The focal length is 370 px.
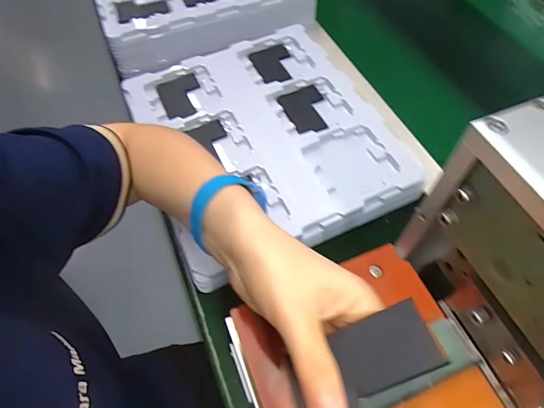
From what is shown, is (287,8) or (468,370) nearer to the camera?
(468,370)

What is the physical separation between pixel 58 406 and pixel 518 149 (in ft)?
0.932

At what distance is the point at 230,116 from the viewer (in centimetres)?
47.4

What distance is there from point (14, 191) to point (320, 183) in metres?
0.278

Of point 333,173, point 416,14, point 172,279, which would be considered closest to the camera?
point 333,173

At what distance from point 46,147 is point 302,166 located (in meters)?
0.254

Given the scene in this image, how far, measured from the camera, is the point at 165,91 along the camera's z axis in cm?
49.9

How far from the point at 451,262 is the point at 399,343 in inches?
3.72

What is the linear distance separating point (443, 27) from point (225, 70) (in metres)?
0.765

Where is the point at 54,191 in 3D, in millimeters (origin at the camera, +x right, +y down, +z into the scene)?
(-159, -9, 270)

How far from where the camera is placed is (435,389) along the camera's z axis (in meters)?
0.233

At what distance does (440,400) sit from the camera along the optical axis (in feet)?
0.755

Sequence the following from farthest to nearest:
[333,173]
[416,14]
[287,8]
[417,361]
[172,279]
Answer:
[416,14]
[172,279]
[287,8]
[333,173]
[417,361]

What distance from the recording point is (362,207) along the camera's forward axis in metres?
0.397

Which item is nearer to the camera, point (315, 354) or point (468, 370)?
point (315, 354)

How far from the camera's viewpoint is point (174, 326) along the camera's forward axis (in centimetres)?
86.6

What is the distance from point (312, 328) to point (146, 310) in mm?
763

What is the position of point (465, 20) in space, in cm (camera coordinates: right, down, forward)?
(50.3, -47.8, 96.4)

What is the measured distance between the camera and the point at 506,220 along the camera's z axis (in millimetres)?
183

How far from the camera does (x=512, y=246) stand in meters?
0.187

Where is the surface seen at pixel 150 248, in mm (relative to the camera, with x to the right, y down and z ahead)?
(-269, 98, 824)

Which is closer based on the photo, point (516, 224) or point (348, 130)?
point (516, 224)

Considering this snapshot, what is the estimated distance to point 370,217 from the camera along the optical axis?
1.370 ft
